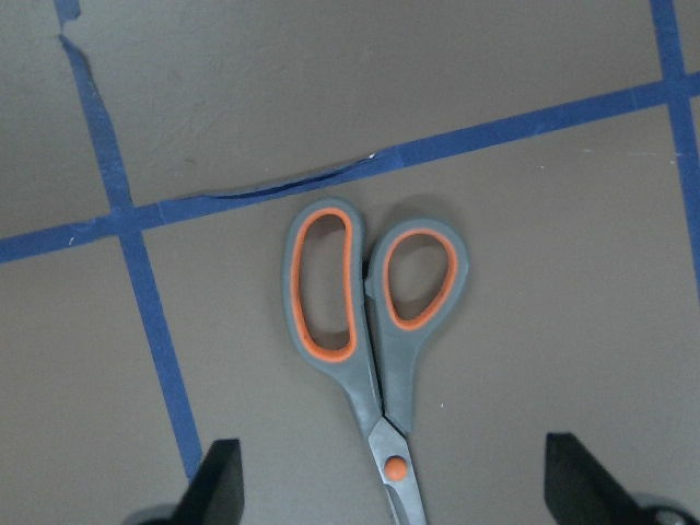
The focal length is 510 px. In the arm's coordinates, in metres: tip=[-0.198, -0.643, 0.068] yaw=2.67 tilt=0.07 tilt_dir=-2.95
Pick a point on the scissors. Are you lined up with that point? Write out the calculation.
Scissors: pixel (397, 356)
Spot straight below the gripper: (374, 392)
Offset right in the image ~ 0.010 m
Offset up in the image ~ 0.016 m
Image right, in the arm's axes = (cos(yaw), sin(yaw)) = (cos(2.67), sin(2.67)) = (-0.891, 0.454)
Image up, in the arm's axes = (-sin(yaw), cos(yaw)) = (-0.454, -0.891)
Move = offset right * image right + offset up * image up = 0.010 * (-0.891, 0.454) + 0.016 * (-0.454, -0.891) = (-0.016, -0.010) m
Goal = tip + move = (-0.198, -0.643) + (-0.016, -0.010) = (-0.214, -0.653) m
Length of the move = sqrt((-0.016)**2 + (-0.010)**2) = 0.019 m
Lined up (within 0.02 m)? 0.019 < 0.02, so yes
